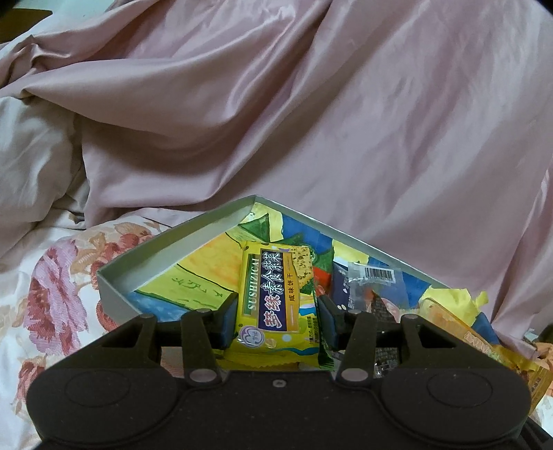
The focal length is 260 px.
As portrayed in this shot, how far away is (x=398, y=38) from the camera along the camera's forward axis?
307 millimetres

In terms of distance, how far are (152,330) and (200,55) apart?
0.838ft

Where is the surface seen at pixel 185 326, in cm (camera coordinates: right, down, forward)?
(-3.3, 3.1, 8.4)

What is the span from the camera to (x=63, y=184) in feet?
0.744

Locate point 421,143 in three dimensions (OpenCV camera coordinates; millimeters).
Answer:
(214, -144, 327)

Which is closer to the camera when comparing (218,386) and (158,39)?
(218,386)

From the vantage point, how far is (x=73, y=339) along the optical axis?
0.501 ft

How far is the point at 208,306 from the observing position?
0.607 ft

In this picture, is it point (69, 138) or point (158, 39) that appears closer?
point (69, 138)

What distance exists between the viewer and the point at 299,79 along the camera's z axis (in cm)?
25.9

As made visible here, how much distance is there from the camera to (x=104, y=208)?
25.2cm

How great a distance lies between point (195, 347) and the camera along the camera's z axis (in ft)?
0.235

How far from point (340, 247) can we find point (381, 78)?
0.937 ft

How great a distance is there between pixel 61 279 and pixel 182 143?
8.05 inches

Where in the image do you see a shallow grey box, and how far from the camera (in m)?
(145, 256), 0.174 m

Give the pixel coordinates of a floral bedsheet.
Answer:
(52, 305)

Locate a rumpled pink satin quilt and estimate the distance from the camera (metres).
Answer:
[311,121], 0.376 metres

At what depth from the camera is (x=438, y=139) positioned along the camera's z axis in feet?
1.012

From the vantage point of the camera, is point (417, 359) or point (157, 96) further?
point (157, 96)

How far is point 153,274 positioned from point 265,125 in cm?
21.5

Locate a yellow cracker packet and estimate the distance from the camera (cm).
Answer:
(275, 298), 14.2 cm
